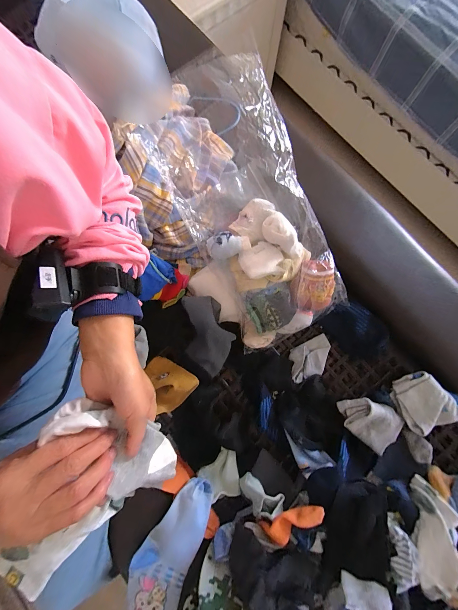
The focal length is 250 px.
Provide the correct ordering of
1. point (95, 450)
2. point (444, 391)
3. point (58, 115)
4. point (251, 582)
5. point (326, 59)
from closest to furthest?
1. point (58, 115)
2. point (95, 450)
3. point (251, 582)
4. point (444, 391)
5. point (326, 59)

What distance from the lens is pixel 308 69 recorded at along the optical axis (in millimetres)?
1001

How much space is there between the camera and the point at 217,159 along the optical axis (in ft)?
1.618

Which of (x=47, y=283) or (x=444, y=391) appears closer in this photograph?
(x=47, y=283)

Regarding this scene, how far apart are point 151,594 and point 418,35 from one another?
1373 mm

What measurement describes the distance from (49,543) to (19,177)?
0.445 meters

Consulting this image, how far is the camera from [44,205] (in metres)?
0.169

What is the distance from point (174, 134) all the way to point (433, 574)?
32.39 inches

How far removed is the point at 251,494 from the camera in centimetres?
41.2

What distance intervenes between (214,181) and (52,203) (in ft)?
1.258

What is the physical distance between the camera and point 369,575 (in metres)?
0.361

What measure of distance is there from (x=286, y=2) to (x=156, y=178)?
1.012m

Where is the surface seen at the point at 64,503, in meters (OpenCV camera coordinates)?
(-0.135, 0.163, 0.208)

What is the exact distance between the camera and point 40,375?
353 mm

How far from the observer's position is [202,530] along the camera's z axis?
1.296 ft

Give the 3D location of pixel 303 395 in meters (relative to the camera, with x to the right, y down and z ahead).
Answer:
(0.138, 0.168, 0.474)

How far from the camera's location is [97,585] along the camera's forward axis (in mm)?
376

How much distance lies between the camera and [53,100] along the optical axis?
18.2 cm

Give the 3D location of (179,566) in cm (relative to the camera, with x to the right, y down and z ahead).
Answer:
(-7.6, 39.6, 38.4)

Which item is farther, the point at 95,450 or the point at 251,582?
the point at 251,582

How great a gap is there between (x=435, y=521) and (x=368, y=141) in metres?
1.180

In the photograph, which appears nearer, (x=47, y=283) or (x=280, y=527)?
(x=47, y=283)

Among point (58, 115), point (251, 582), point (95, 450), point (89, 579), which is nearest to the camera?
point (58, 115)
